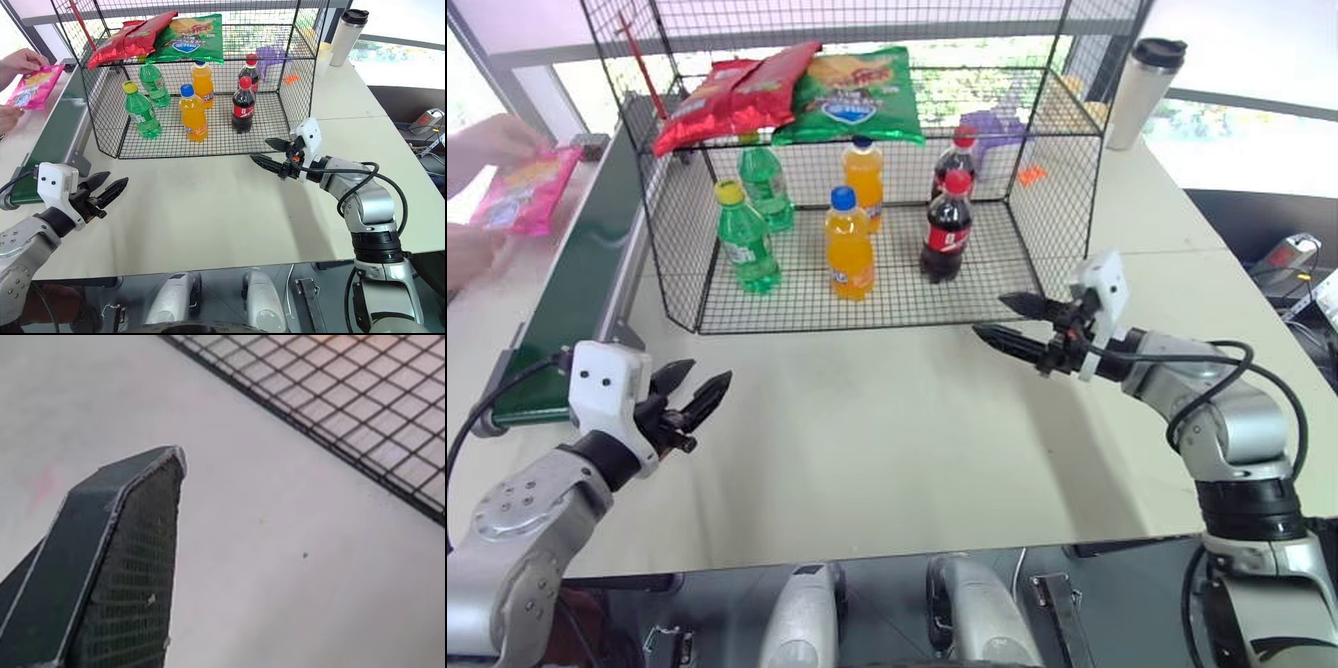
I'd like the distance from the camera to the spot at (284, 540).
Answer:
Looks like 21.9cm.
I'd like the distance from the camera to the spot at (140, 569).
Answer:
Looks like 8.2cm.
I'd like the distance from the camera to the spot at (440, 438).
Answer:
Looks like 23.4cm.
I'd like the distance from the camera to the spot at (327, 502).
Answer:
Looks like 22.5cm.
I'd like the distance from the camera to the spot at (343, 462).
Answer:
Looks like 23.6cm.
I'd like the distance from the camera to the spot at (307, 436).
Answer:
Looks like 24.8cm.
